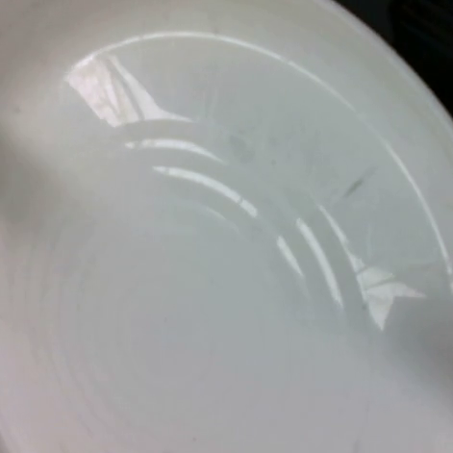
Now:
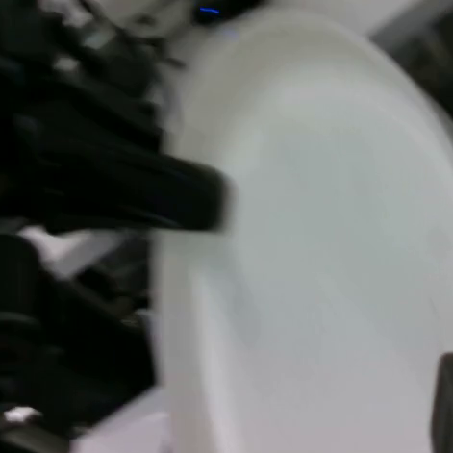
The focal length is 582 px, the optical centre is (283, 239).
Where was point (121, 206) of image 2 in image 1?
out of view
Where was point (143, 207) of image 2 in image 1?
out of view
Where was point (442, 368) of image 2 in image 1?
on the gripper
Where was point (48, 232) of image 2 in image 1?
out of view
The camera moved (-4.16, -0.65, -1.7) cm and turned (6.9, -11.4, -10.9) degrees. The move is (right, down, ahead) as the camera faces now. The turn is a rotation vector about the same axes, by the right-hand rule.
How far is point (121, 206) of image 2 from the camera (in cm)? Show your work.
Match in image 1: out of view, so can't triangulate
Depth ~ 21.8 cm
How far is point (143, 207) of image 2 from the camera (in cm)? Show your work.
Match in image 1: out of view, so can't triangulate
Depth ~ 21.8 cm
